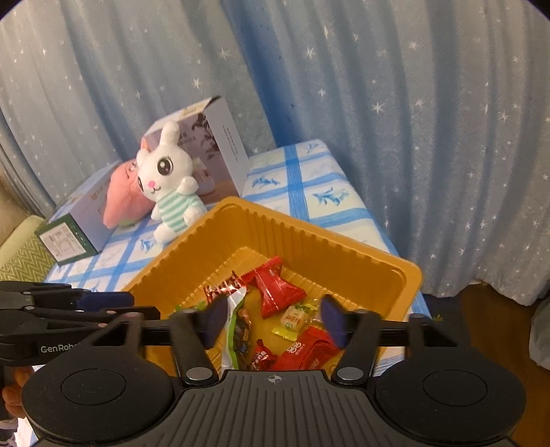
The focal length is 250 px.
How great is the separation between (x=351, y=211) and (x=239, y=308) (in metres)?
0.214

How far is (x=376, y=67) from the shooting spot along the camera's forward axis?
0.438 meters

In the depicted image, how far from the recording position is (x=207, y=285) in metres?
0.339

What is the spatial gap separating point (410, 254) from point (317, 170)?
0.475 metres

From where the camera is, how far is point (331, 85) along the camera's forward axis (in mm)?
502

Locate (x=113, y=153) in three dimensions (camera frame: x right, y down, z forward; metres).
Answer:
(-0.559, -0.295, 0.740)

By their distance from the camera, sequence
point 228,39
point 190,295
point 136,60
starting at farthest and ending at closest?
point 136,60 > point 228,39 > point 190,295

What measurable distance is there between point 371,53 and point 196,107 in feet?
1.259

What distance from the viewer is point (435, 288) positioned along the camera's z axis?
0.892m

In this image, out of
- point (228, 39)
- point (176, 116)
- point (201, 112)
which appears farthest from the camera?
point (228, 39)

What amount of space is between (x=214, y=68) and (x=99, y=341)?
59.6 cm

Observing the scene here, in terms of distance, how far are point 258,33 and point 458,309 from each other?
1.198 meters

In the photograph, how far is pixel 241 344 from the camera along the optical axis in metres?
0.238

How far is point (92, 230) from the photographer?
0.497 metres

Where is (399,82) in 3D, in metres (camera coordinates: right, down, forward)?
(0.272, -0.337, 0.436)

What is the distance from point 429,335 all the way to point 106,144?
0.971 metres

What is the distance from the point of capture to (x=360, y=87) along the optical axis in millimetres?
477

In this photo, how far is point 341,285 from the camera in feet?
0.866

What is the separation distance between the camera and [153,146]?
0.427m

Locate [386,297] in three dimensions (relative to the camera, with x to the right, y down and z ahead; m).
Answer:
(0.106, 0.056, 0.221)

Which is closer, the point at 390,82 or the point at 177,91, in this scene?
the point at 390,82

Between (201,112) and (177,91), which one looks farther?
(177,91)

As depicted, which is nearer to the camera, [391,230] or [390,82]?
[390,82]
